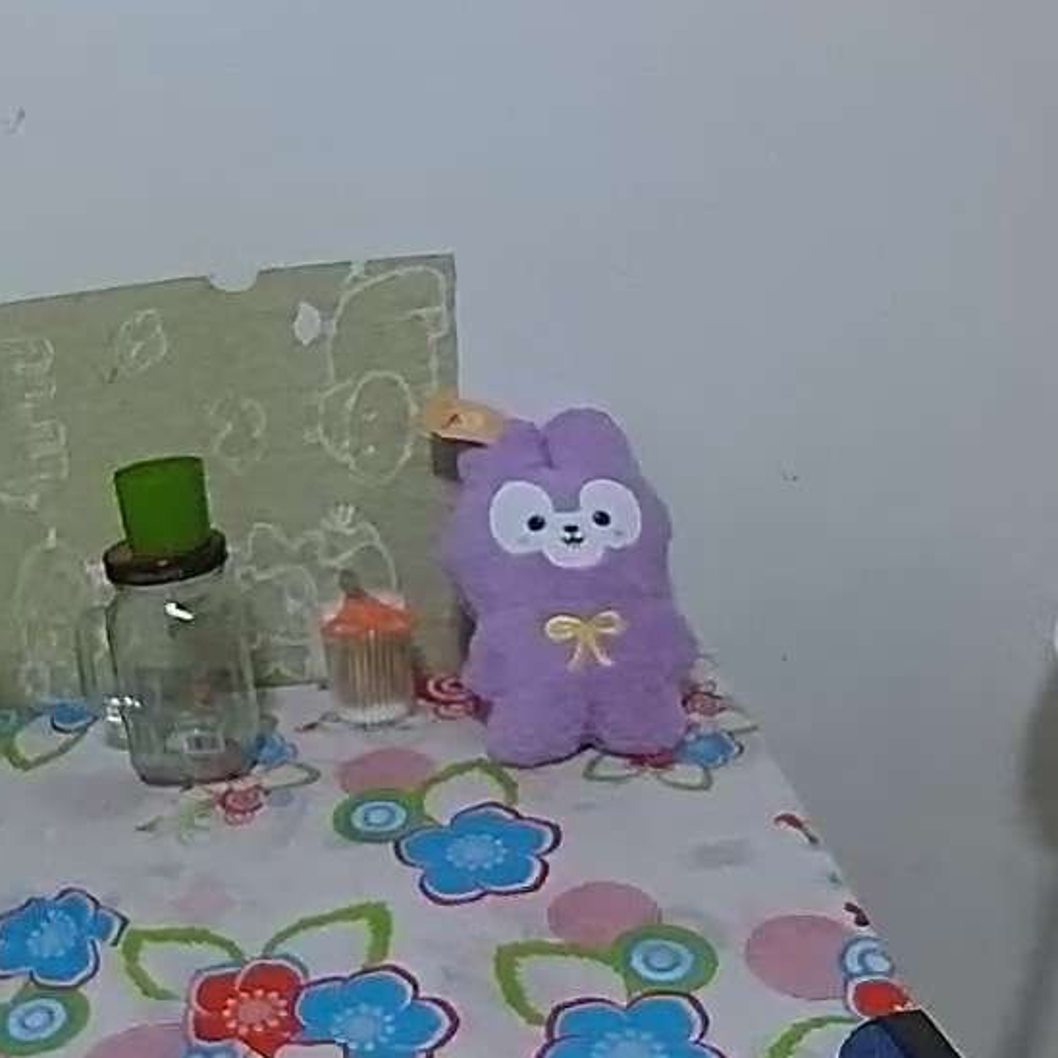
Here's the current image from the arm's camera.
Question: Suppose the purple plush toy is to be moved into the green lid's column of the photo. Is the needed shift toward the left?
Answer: Yes.

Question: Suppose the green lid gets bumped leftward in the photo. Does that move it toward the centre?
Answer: No.

